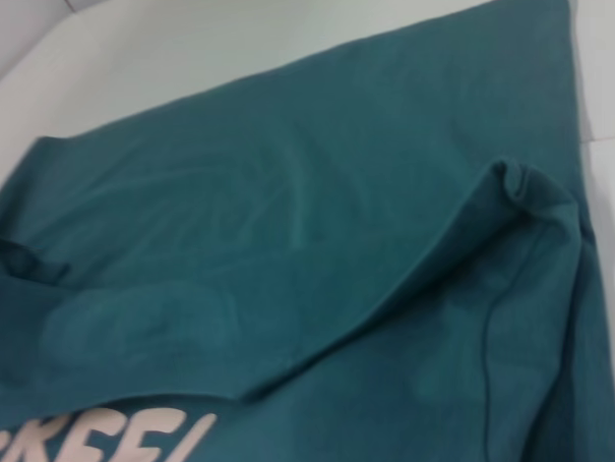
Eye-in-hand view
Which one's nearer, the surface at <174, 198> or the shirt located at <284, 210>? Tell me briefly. The shirt located at <284, 210>, I think.
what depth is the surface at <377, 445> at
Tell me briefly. Approximately 25.2cm.
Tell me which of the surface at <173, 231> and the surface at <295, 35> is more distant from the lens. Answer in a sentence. The surface at <295, 35>, it's more distant.
